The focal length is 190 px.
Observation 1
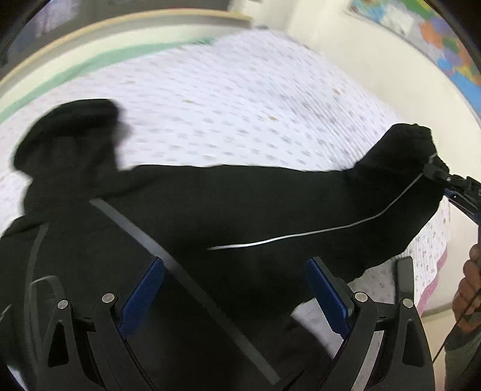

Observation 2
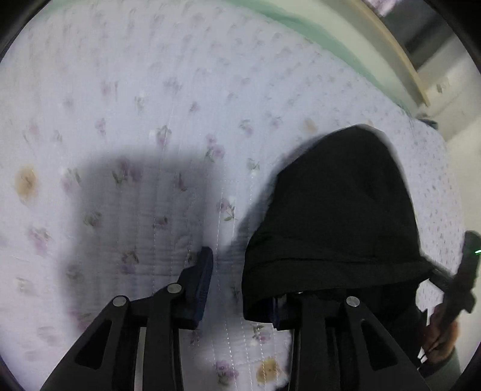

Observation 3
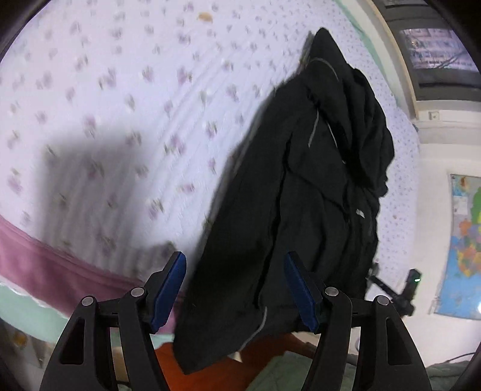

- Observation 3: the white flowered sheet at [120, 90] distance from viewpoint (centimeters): 11.9
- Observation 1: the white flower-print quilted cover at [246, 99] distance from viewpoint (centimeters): 41.4
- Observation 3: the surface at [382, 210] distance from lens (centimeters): 69.9
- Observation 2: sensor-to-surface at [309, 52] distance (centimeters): 20.0
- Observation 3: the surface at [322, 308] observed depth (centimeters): 6.5
